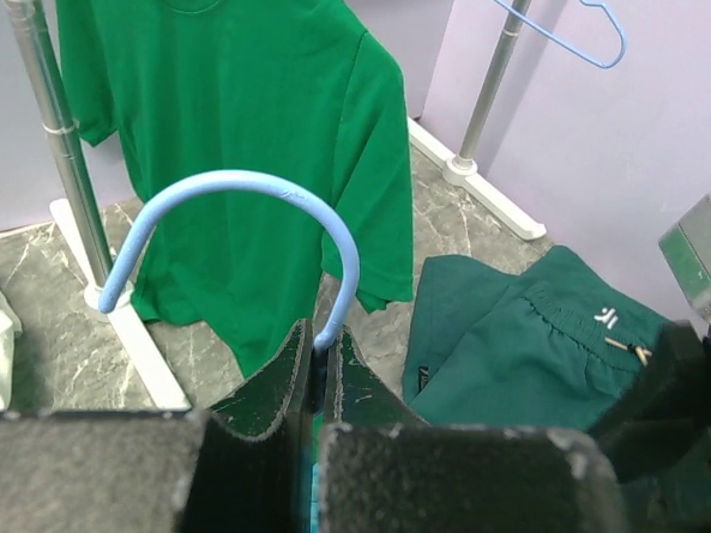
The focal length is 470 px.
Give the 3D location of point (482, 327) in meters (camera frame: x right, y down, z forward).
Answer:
(0.161, 0.078, 0.597)

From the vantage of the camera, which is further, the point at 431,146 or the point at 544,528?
the point at 431,146

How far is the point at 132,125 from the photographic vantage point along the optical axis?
1.710ft

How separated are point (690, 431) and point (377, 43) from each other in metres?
0.252

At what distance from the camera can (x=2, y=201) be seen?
1.983 feet

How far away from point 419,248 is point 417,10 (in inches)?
15.80

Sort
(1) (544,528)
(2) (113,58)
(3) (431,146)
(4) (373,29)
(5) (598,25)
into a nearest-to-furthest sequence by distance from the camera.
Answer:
(1) (544,528) → (2) (113,58) → (5) (598,25) → (4) (373,29) → (3) (431,146)

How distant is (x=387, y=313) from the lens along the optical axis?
0.631m

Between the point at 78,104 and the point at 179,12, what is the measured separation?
0.261 meters

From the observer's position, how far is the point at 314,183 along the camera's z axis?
1.133ft

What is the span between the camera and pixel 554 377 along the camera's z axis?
1.840ft

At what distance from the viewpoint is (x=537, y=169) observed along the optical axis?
78.7cm

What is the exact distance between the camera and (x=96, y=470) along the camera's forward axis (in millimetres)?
30

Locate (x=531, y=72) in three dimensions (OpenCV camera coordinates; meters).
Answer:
(0.271, -0.299, 0.730)

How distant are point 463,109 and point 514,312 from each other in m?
0.445

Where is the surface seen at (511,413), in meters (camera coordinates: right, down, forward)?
(0.179, 0.170, 0.537)

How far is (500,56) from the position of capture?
665 mm

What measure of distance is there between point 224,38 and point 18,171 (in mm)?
416

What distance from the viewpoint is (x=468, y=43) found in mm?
811

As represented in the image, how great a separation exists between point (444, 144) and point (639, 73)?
0.388 metres

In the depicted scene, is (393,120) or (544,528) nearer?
(544,528)

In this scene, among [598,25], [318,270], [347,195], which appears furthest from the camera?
[598,25]
